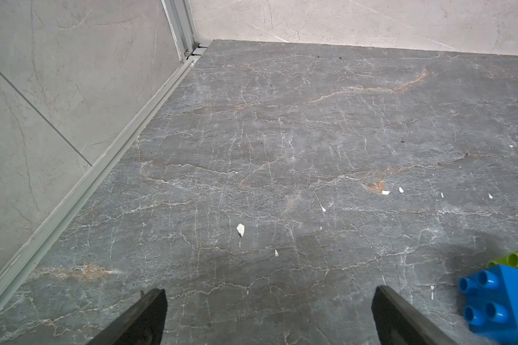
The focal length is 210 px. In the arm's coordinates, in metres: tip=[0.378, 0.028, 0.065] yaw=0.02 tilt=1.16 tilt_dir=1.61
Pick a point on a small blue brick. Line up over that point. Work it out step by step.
Small blue brick: pixel (507, 312)
Spot straight below the gripper: (272, 323)
Gap right in the picture ≈ 0.124 m
Gap up in the picture ≈ 0.000 m
Picture right, in the arm's axes = (cos(yaw), sin(yaw)) = (cos(0.02), sin(0.02)) = (1.000, 0.020)
Picture up, in the arm's axes = (-sin(yaw), cos(yaw)) = (-0.020, 1.000)
Move = gap right × picture right + gap up × picture up = 0.124 × (1.000, 0.020) + 0.000 × (-0.020, 1.000) = (0.124, 0.002) m
Goal = tip + move = (0.378, 0.028) + (0.124, 0.002) = (0.502, 0.030) m
Length of the move = √(0.124² + 0.002²) = 0.124 m
Lined up before the move (within 0.02 m)? 0.124 ≥ 0.02, so no
